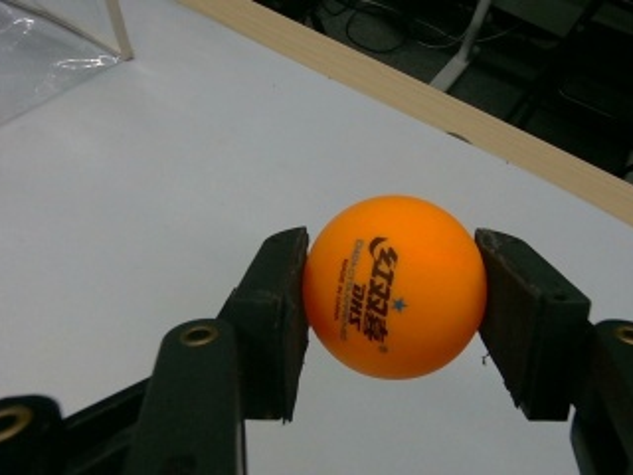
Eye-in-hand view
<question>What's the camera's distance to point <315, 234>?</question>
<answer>Looks like 335 mm.</answer>
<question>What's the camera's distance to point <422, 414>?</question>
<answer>Looks like 266 mm.</answer>
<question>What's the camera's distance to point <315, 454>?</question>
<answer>Looks like 248 mm.</answer>
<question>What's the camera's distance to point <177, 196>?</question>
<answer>Looks like 341 mm.</answer>
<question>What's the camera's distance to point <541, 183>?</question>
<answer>Looks like 397 mm.</answer>
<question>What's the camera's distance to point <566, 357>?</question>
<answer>Looks like 64 mm.</answer>
